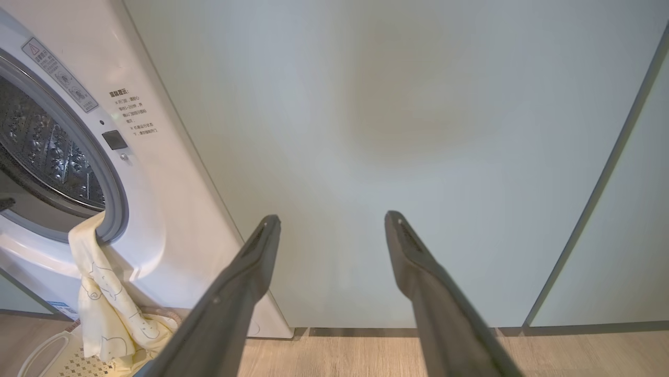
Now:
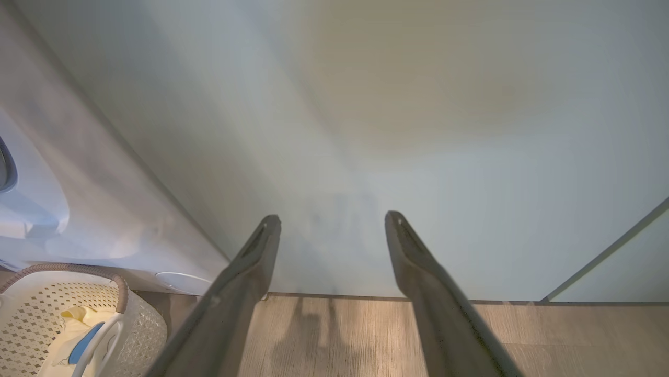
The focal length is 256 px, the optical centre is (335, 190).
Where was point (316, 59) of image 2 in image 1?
[345, 166]
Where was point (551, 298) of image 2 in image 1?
[530, 322]
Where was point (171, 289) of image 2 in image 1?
hidden
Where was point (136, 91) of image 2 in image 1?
[247, 181]
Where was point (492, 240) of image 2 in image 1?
[463, 268]
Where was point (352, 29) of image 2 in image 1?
[361, 155]
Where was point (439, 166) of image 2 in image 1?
[415, 218]
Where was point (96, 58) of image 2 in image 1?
[231, 166]
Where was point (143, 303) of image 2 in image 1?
hidden
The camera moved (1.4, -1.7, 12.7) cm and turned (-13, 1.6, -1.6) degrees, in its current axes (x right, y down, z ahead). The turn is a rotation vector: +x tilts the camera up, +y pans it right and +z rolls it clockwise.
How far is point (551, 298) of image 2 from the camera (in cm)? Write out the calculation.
Match in image 1: (530, 322)
Lens distortion: small
With the camera's turn undone = (530, 322) rotated by (13, -1.6, 1.6) degrees = (501, 258)
Parallax in x = 501 - 551 = -50 px
Pixels from centre = 501 - 335 = 166 px
Depth = (focal length * move right - pixels from centre * move ahead) / parallax = (256 * 1.4 - 166 * 12.7) / (-50) = (358.4 - 2108.2) / (-50) = -1749.8 / (-50) = 35.0 cm
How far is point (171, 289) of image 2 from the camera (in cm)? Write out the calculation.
Match in image 1: hidden, so can't triangulate
Depth by eye ≈ 45.2 cm
